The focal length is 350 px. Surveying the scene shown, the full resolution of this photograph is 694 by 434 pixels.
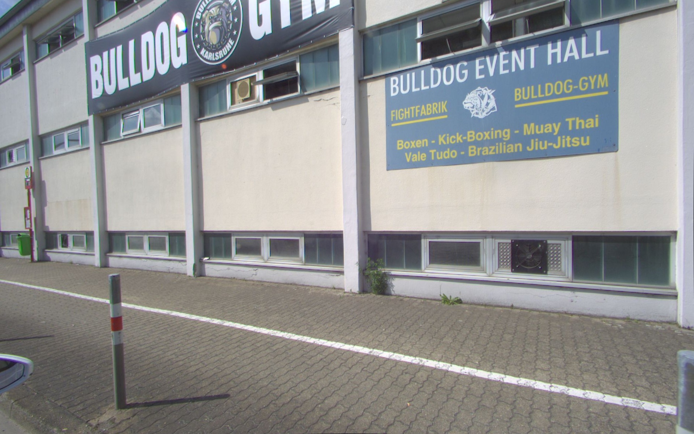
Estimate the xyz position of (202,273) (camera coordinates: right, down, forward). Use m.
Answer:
(-3.34, 1.12, 8.19)

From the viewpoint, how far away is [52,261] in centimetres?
1213

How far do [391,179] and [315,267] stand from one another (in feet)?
6.91

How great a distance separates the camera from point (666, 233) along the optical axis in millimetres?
4039

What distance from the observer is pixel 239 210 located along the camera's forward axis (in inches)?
296

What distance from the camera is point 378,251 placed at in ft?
19.4

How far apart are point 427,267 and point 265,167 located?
3.72 m

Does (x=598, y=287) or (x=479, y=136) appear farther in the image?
(x=479, y=136)

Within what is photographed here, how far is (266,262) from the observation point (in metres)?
7.22

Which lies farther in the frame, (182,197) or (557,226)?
(182,197)

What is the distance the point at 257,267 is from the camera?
24.0ft

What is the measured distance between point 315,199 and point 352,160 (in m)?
1.10

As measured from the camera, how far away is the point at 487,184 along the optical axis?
16.4ft

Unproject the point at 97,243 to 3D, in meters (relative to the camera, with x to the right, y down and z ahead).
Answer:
(-7.30, 0.56, 10.38)

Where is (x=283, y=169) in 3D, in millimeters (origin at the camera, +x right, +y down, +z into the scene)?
(-1244, -999, 6877)

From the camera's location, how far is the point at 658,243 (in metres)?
4.12

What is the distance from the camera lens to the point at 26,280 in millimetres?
8423

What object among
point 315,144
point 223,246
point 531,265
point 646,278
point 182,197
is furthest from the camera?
point 182,197

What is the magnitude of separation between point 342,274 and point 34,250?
493 inches

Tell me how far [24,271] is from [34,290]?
3.85 meters

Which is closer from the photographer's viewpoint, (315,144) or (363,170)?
(363,170)

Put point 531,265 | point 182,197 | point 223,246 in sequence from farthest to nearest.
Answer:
point 182,197
point 223,246
point 531,265

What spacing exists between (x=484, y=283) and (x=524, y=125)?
2116 millimetres
